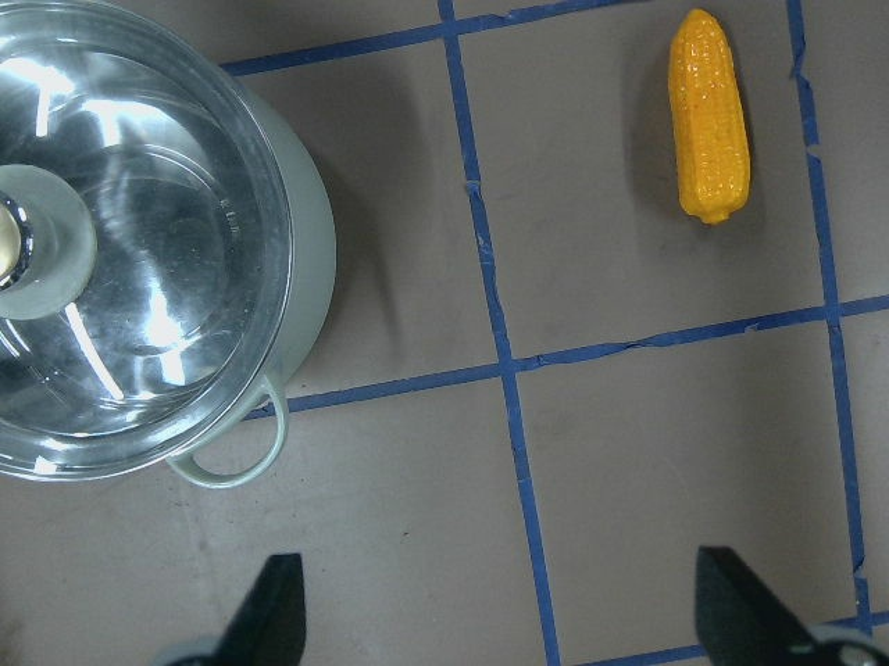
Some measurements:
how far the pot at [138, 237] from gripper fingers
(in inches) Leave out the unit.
13.8

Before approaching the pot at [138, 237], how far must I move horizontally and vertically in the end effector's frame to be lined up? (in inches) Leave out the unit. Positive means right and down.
-8.3, -3.8

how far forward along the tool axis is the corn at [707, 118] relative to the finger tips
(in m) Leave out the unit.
0.262

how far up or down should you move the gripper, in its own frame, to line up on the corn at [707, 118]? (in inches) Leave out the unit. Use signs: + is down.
-6.7

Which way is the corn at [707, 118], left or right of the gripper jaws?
right

